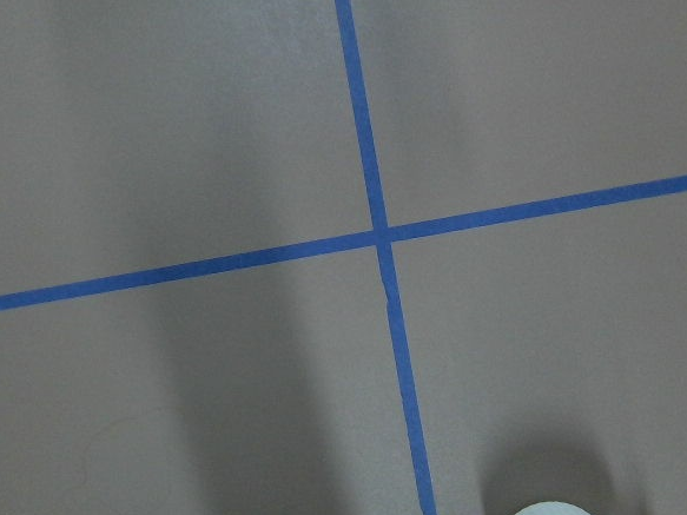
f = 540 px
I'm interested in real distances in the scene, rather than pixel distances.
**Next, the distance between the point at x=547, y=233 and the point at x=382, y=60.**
Somewhere around 158 millimetres.

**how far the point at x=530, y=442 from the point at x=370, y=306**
About 140 millimetres, straight-line.

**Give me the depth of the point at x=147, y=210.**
Depth: 369 millimetres.

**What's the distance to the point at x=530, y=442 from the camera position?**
Close to 366 millimetres.

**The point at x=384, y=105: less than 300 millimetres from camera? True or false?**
False.

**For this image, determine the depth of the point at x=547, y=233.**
About 360 millimetres.

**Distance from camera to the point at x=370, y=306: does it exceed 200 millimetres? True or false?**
True.

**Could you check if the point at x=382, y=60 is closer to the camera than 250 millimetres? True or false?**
False.

